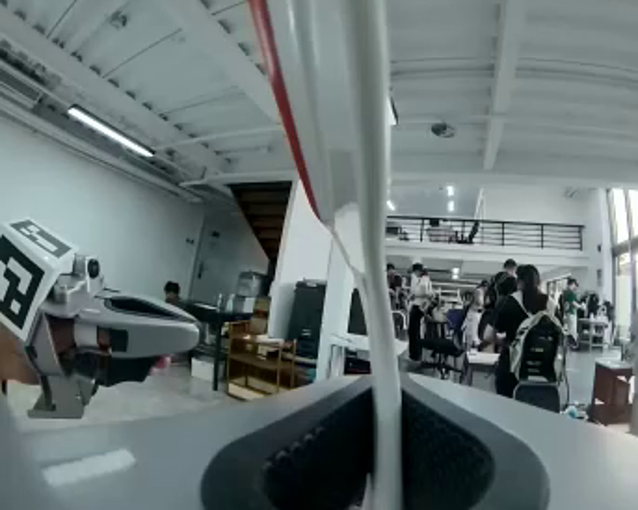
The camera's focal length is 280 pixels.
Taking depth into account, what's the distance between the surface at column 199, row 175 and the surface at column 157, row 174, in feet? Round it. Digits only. 3
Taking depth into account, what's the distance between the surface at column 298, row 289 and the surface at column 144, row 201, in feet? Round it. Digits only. 11
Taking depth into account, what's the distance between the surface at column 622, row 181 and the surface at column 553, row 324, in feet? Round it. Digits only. 7
